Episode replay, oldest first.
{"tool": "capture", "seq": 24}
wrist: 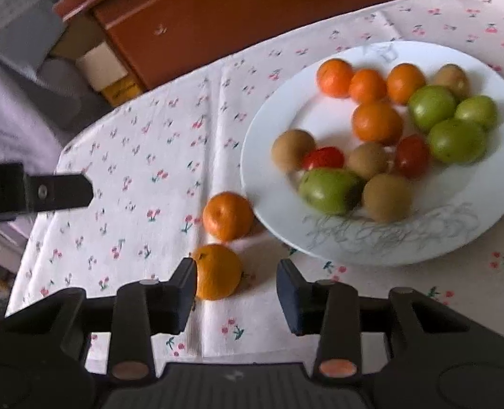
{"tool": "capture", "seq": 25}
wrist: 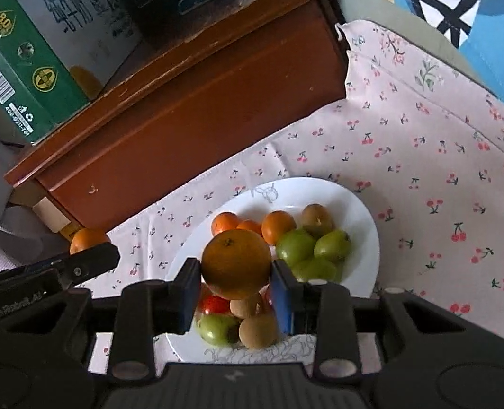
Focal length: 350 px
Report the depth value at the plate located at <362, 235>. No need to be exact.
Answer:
The depth is 27 centimeters.
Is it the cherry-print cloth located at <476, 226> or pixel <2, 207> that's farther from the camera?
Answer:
It's pixel <2, 207>.
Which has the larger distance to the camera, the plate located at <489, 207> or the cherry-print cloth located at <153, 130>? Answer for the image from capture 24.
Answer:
Looks like the cherry-print cloth.
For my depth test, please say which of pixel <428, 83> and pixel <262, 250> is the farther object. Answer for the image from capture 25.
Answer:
Pixel <428, 83>, by depth.
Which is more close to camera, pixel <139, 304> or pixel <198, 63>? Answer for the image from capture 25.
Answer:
Pixel <139, 304>.
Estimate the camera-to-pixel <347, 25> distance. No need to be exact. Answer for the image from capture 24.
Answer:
Estimated at 33 centimeters.
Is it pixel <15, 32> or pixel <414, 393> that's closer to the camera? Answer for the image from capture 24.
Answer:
Pixel <414, 393> is nearer.
